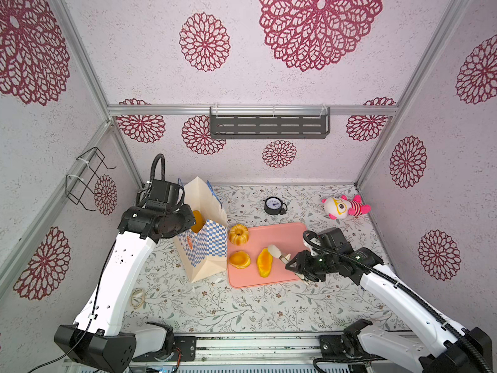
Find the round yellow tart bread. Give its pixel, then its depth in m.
(240, 259), 0.907 m
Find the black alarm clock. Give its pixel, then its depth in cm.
(273, 205), 111.5 cm
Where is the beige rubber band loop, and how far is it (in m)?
(136, 289), 0.856 m
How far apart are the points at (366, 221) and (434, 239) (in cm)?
29.8
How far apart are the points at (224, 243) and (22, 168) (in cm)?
58.9
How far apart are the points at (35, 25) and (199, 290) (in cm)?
94.7
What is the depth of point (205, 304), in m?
0.846
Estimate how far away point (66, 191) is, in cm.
70.1
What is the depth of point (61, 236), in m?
0.732
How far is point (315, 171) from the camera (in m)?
1.237
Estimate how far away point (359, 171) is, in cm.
122.6
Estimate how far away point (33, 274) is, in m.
0.629
